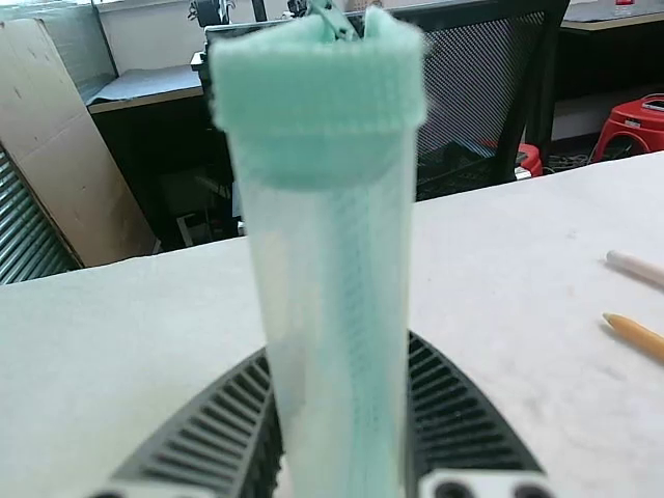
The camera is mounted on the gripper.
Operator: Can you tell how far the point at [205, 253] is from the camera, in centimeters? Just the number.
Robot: 45.8
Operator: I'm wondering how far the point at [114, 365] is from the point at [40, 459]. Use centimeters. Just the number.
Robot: 7.6
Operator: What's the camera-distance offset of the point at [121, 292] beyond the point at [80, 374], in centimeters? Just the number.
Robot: 8.5
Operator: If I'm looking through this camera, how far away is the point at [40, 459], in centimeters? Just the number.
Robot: 28.8
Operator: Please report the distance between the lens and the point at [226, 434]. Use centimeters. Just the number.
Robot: 9.3
